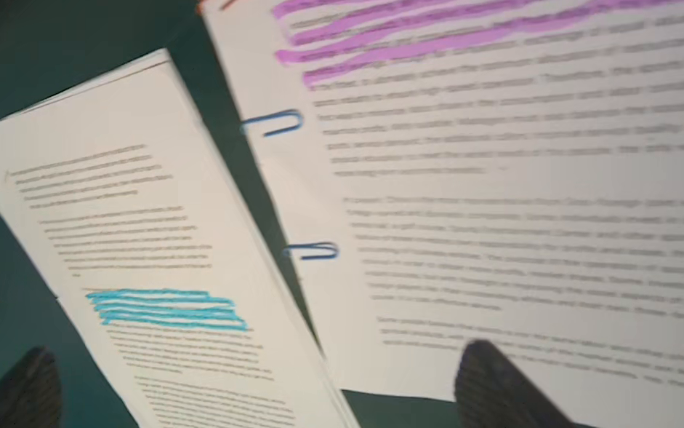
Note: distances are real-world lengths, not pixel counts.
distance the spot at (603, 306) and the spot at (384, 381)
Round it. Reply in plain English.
distance from the spot at (603, 306) to the spot at (384, 381) is roughly 11 centimeters
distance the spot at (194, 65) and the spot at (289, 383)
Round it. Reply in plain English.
distance from the spot at (194, 65) to the spot at (289, 383) is roughly 20 centimeters
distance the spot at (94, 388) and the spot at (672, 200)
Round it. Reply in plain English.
distance from the spot at (94, 388) to the spot at (672, 200) is roughly 45 centimeters
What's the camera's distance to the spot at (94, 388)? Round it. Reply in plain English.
Relative to the camera, the spot at (94, 388) sits at a depth of 45 centimeters.
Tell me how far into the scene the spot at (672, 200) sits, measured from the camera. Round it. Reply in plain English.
The range from the camera to the spot at (672, 200) is 18 centimeters.
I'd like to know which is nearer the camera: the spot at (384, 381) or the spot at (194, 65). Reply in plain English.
Of the spot at (384, 381) and the spot at (194, 65), the shallower in depth is the spot at (194, 65).
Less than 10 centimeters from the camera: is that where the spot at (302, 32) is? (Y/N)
N.
